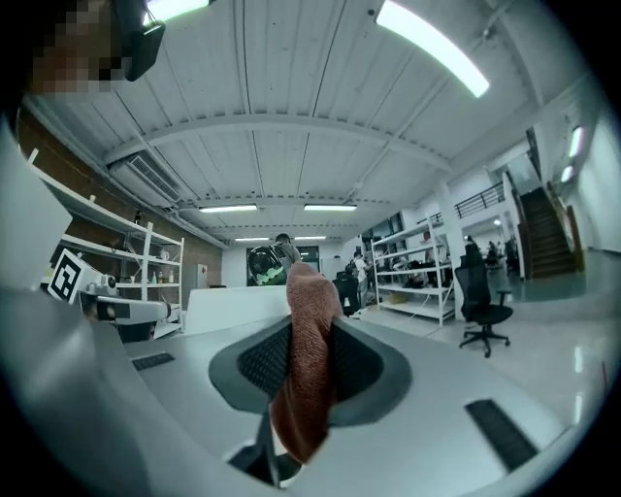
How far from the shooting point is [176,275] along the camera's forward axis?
9.053ft

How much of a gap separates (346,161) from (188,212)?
4.05 meters

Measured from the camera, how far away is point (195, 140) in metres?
1.45

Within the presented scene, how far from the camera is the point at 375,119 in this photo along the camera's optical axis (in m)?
1.43

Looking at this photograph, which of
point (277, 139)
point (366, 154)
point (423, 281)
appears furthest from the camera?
point (423, 281)

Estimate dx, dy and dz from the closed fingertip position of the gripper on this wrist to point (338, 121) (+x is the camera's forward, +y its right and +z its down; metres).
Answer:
(1.368, 0.328, -1.565)

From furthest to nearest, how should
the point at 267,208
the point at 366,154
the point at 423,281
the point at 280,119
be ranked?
1. the point at 267,208
2. the point at 423,281
3. the point at 366,154
4. the point at 280,119

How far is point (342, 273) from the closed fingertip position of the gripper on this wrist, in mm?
2764

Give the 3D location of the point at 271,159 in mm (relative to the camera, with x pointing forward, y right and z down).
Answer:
(2109, -649, -1366)

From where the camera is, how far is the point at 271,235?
478.5 cm

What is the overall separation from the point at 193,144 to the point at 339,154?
2.19 m

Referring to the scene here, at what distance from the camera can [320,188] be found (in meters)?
3.05

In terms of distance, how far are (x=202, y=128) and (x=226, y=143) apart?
1.737 ft

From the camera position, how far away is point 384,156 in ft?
6.80

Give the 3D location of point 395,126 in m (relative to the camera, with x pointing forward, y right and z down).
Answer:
(1.489, 1.116, -1.586)

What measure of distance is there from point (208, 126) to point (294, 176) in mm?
1644

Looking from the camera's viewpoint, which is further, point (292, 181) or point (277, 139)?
point (292, 181)

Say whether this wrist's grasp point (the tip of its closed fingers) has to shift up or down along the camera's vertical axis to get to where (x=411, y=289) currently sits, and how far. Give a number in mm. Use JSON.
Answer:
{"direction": "down", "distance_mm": 846}

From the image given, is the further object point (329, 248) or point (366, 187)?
point (329, 248)

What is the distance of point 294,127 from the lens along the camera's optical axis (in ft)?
4.55

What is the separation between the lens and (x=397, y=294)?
3208 millimetres

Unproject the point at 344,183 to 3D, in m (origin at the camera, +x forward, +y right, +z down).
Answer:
(2.905, 0.692, -1.284)

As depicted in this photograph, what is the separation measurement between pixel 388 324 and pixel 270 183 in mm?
3614

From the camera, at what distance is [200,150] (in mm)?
1654

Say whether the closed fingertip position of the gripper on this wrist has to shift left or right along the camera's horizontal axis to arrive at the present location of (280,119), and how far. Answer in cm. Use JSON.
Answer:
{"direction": "left", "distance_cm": 33.7}

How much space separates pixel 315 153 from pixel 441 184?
247.5 centimetres

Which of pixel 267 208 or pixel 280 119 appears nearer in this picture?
pixel 280 119
